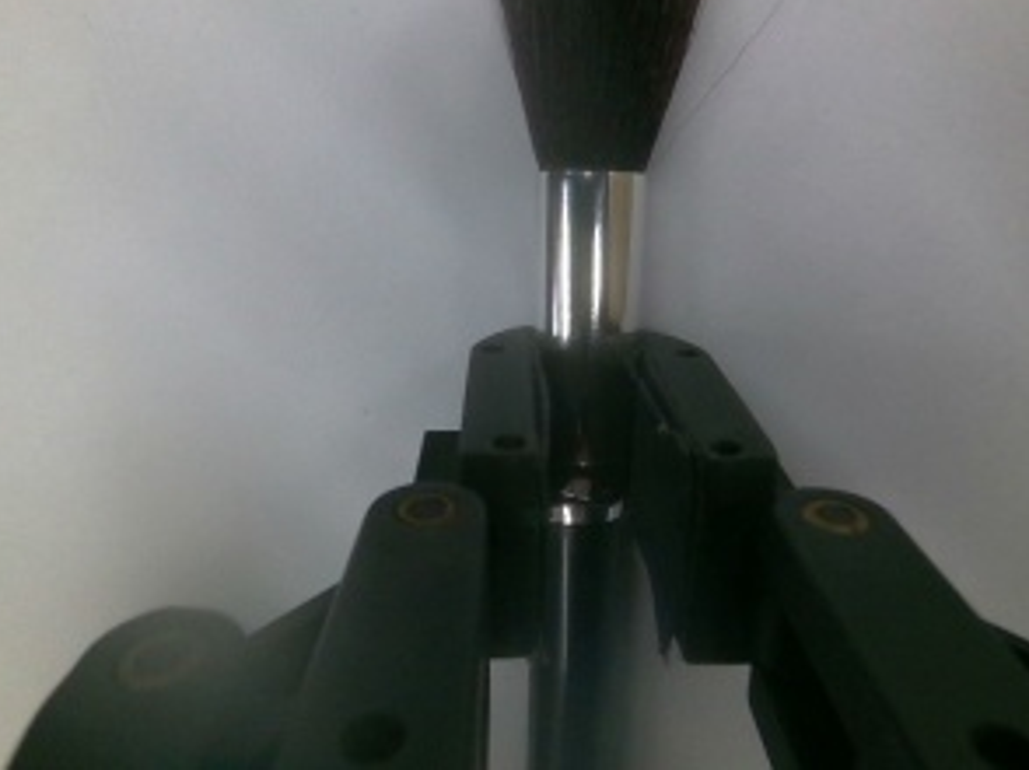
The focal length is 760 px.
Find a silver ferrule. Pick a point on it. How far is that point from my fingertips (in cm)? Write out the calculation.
Where the fingertips would meet: pixel (577, 392), depth ≈ 11.2 cm
Silver ferrule: pixel (593, 197), depth ≈ 8.2 cm
Ahead = object depth - fingertip depth = 8.2 - 11.2 = -3.0 cm
Right of the fingertips ≈ -0.1 cm
Down from the fingertips ≈ -2.3 cm
Distance = √(ahead² + right² + down²) = √((-3.0)² + (-0.1)² + (-2.3)²) = 3.8 cm
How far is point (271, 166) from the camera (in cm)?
11.2
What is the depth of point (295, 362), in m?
0.117
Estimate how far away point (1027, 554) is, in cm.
10.2
